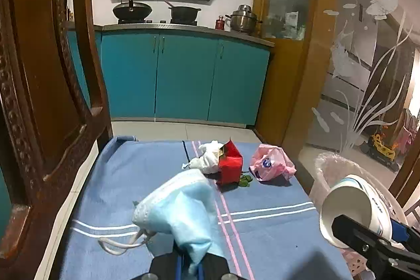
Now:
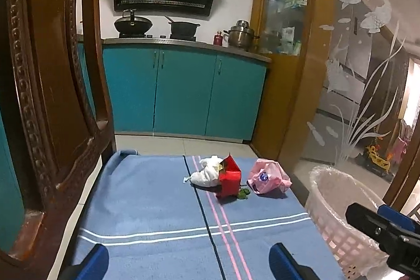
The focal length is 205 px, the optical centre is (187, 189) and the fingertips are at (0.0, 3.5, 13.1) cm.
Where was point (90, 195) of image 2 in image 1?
[85, 183]
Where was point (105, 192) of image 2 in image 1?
[99, 181]
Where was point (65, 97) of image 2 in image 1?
[53, 85]
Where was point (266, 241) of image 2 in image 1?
[269, 233]
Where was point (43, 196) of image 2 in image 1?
[28, 189]
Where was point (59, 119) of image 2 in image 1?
[47, 107]
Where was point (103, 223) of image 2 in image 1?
[97, 213]
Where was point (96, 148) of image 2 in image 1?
[90, 136]
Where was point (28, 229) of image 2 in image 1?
[14, 225]
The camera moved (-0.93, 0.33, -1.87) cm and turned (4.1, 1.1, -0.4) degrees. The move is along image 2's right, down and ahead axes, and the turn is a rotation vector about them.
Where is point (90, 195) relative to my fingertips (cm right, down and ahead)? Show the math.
Same point in image 1: (85, 183)
Lens distortion: too large to triangulate
Depth by eye: about 30.8 cm
Right of the camera: about -15.9 cm
Down from the camera: about 0.9 cm
From the fingertips = (right, down, depth) - fingertips = (-15.9, 0.9, 30.8) - (0.0, 3.5, 13.1) = (-15.9, -2.6, 17.7) cm
Would the fingertips close on that exact spot? no
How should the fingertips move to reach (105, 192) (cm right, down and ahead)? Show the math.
Same point in image 1: (99, 181)
Lens distortion: small
Corrected for the turn = (99, 181) rotated by (-4.1, -1.1, 0.4) degrees = (94, 195)
Shift in x = 94 - 105 = -11 px
Pixels from centre = 94 - 187 = -93 px
Depth = (focal length * move right - pixels from centre * move ahead) / shift = (205 * (-0.93) - (-93) * (-1.87)) / (-11) = (-190.65 - 173.91) / (-11) = -364.56 / (-11) = 33.1 cm
Right of the camera: about -14.2 cm
Down from the camera: about 0.5 cm
From the fingertips = (right, down, depth) - fingertips = (-14.2, 0.5, 33.1) - (0.0, 3.5, 13.1) = (-14.2, -3.0, 20.0) cm
Would the fingertips close on that exact spot? no
